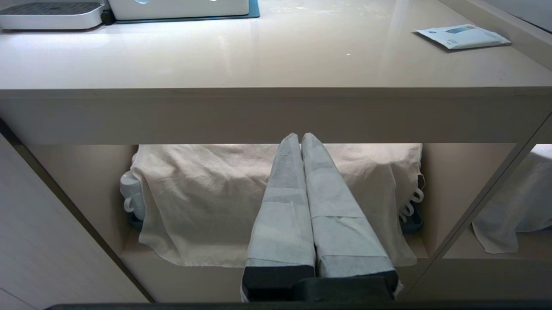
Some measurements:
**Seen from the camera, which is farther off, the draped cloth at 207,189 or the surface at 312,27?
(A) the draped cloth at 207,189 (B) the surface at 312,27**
A

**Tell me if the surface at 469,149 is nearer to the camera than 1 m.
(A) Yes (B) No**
A

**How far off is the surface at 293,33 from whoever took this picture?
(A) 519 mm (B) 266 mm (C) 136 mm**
A

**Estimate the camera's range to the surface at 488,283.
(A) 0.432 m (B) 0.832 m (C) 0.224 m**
B

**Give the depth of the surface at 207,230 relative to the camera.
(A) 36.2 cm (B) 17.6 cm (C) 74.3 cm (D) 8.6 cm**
C

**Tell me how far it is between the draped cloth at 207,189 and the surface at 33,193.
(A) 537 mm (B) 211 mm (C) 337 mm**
C

